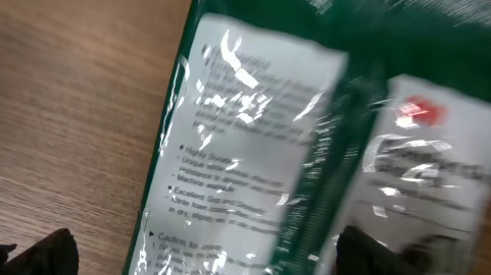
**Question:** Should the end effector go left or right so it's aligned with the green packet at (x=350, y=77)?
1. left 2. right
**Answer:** 2. right

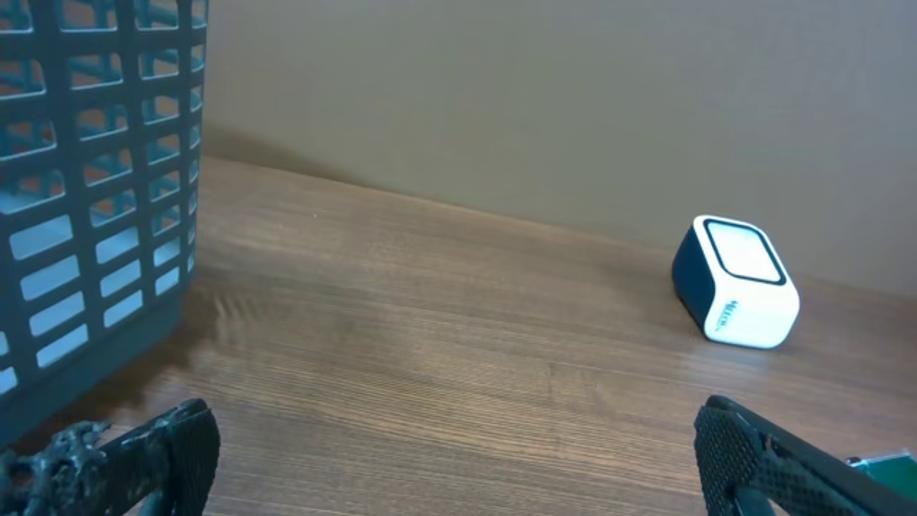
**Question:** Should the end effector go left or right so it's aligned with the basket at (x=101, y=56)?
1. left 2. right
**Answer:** 1. left

